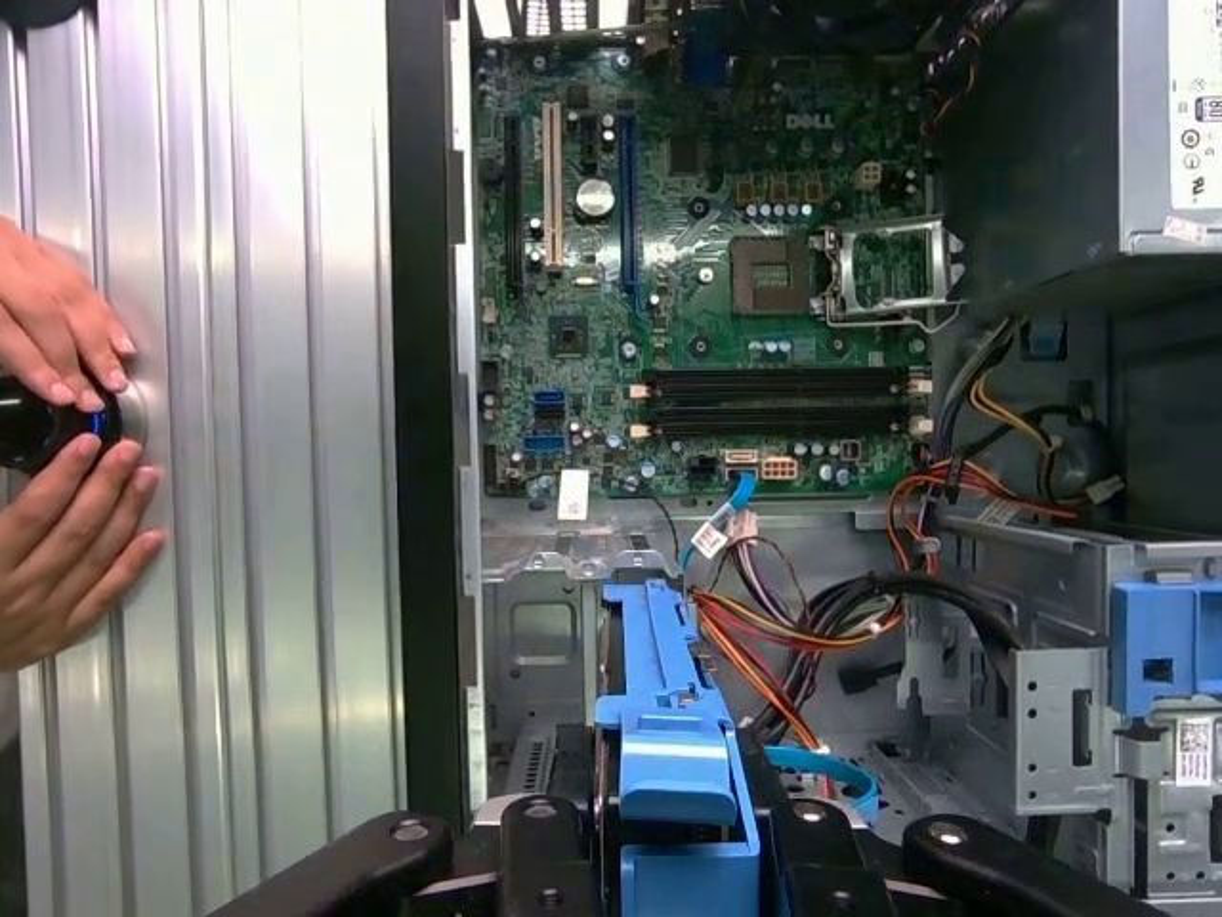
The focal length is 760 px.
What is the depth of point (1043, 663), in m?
0.270
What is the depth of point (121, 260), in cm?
42.1
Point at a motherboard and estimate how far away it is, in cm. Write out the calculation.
Location: (669, 352)
Opposite edges: (702, 88), (702, 491)
Size in the image = 491 - 88 = 403 px
Real size: about 21.8 cm
Distance = focal length * real size / size in the image = 760 * 21.8 / 403 = 41.1 cm
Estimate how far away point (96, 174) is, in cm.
41.9
